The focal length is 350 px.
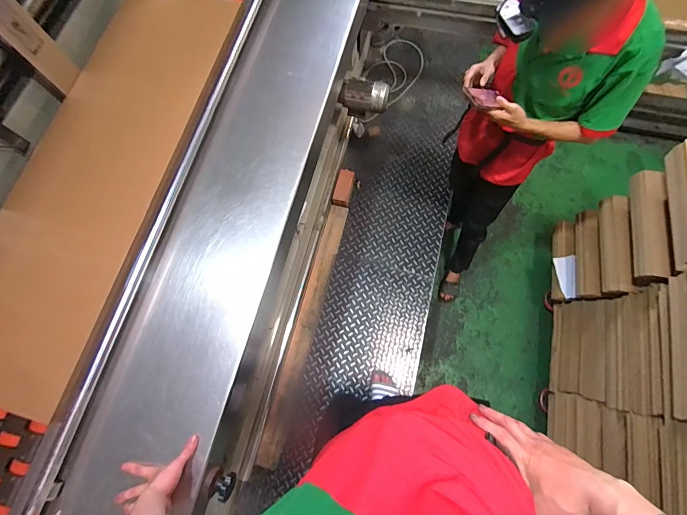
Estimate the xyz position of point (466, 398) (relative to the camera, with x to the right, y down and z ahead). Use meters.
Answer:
(0.220, 0.253, 0.618)

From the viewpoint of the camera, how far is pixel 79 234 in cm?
107.8

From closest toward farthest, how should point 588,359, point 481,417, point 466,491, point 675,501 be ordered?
point 466,491 → point 481,417 → point 675,501 → point 588,359

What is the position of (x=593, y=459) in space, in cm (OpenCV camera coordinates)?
(95.0, 76.6, 131.3)

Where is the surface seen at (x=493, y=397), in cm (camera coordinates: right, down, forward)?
(78.0, 72.9, 179.6)

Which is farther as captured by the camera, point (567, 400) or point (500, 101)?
point (567, 400)

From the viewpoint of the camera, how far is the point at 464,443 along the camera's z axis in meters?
0.458

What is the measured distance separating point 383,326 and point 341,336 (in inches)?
7.68

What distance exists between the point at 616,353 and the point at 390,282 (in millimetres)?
912

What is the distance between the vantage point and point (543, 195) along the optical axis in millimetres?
2241

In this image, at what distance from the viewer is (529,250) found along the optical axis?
2116mm

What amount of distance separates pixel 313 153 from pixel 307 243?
2.227 ft

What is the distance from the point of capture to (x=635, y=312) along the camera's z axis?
49.32 inches

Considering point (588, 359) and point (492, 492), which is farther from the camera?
point (588, 359)

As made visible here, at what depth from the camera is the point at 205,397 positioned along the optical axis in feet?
2.596

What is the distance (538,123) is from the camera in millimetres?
1016

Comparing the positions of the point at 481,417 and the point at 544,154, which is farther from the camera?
the point at 544,154

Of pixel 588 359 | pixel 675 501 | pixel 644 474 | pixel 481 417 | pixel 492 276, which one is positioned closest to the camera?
pixel 481 417

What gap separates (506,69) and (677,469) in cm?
123.3

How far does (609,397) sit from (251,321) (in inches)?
53.48

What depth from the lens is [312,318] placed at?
1.578 meters

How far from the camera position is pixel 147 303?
895 millimetres

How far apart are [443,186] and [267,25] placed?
1081 mm
